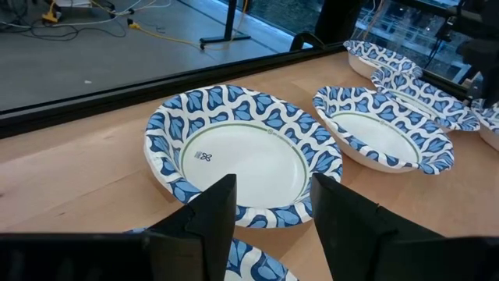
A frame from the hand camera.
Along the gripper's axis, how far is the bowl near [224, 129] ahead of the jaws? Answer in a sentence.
The approach-axis offset between the TCP and the bowl near [224, 129] is 0.190 m.

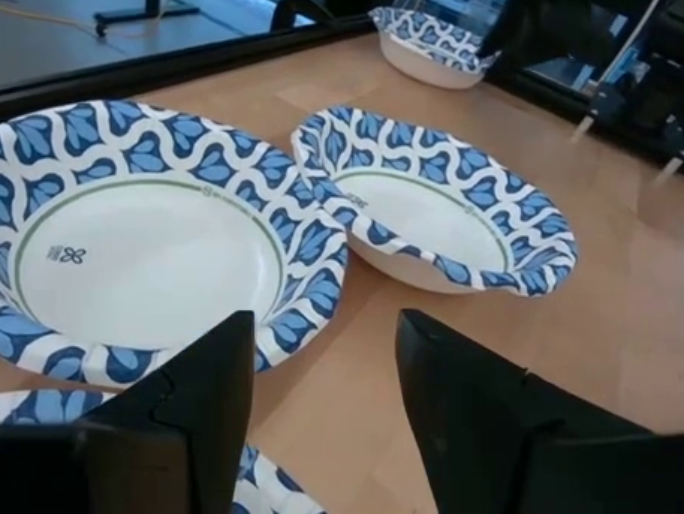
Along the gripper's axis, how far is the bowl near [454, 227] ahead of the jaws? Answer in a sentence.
The approach-axis offset between the TCP and the bowl near [454, 227] is 0.232 m.

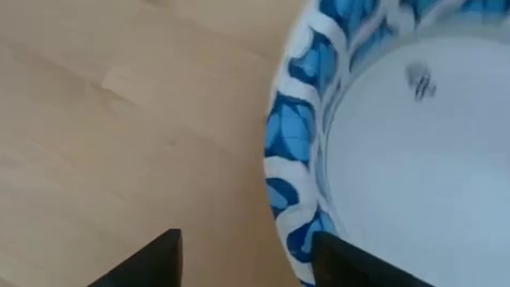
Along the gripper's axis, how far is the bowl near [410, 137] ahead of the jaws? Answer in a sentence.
The approach-axis offset between the TCP and the bowl near [410, 137] is 0.047 m.

